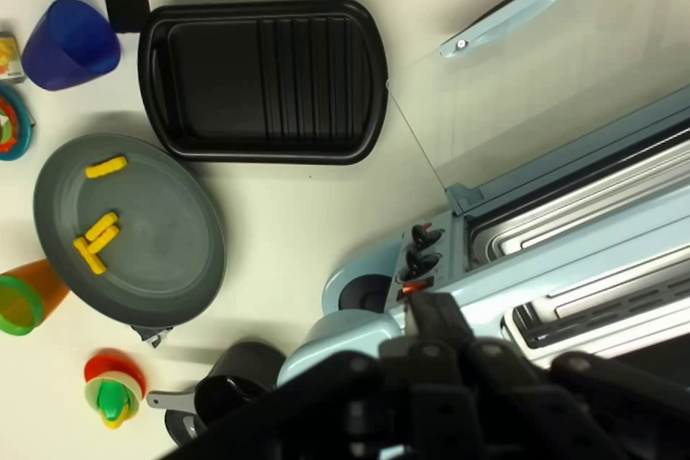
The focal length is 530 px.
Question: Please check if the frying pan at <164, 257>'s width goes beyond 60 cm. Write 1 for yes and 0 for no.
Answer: 0

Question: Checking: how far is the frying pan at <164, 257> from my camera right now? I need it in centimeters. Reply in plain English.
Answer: The frying pan at <164, 257> appears at a camera distance of 66.2 cm.

